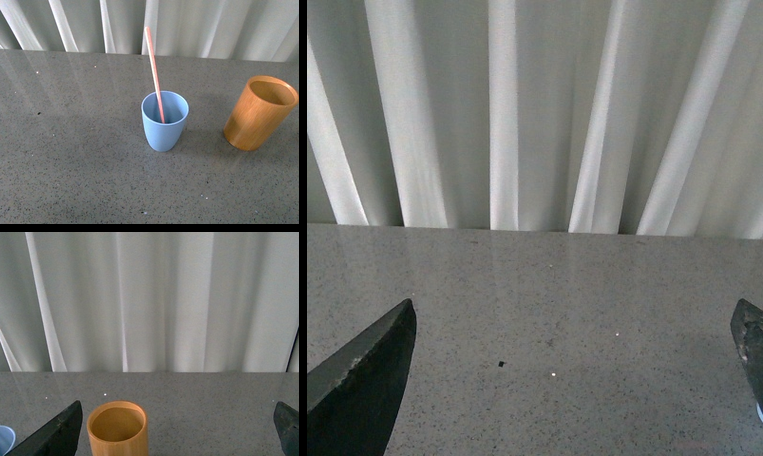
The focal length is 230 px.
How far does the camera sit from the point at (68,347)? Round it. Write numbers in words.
sixty-two centimetres
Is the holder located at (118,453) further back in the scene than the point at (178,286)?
no
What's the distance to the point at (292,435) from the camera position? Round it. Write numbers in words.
eight centimetres
